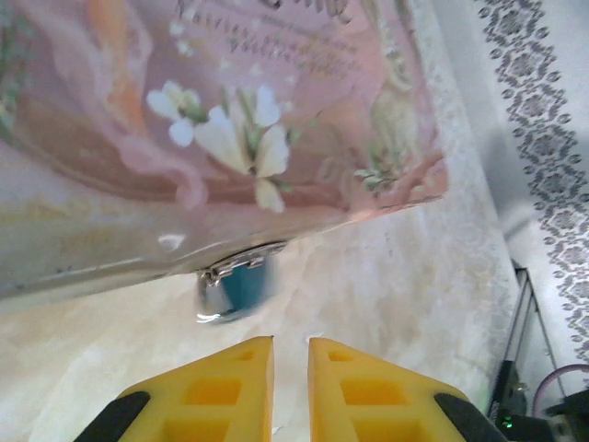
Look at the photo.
Camera-to-pixel <537, 253> range? I need it in cm. Answer in a sentence.

I'd say 58.0 cm.

Checking: how far is pixel <225, 386> from my camera right now? I need it in cm. Tell me briefly.

Maybe 7.2 cm.

Which is at a greater distance from the camera, pixel <55, 378> or pixel <347, 262>? Tell me briefly.

Looks like pixel <347, 262>.

I'd like the distance from the camera to pixel <86, 412>. I need it in cm. Tell me briefly.

12.4 cm.

Pixel <586, 304> and pixel <300, 354>: which is further from the camera? Answer in a sentence.

My answer is pixel <586, 304>.

